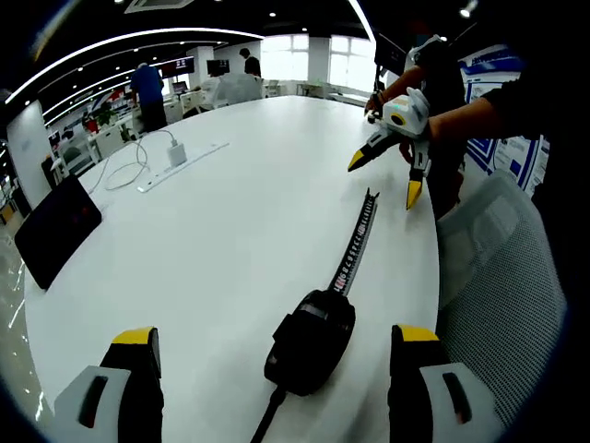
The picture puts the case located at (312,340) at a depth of 11 centimeters.
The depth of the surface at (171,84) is 248 centimeters.
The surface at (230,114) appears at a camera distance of 88 centimeters.
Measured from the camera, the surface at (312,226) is 29 centimeters away.
